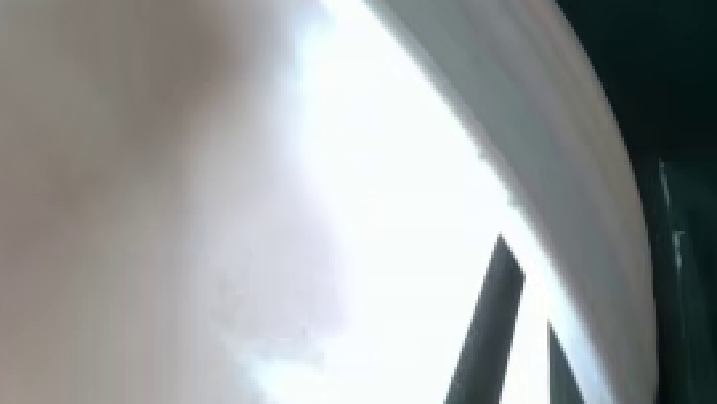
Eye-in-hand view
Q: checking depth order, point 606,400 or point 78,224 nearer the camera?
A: point 606,400
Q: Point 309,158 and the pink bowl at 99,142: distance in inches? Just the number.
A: 1.7
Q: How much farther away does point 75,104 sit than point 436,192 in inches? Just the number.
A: 1.0
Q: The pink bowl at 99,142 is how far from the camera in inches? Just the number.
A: 7.4
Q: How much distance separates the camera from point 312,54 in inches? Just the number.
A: 6.6
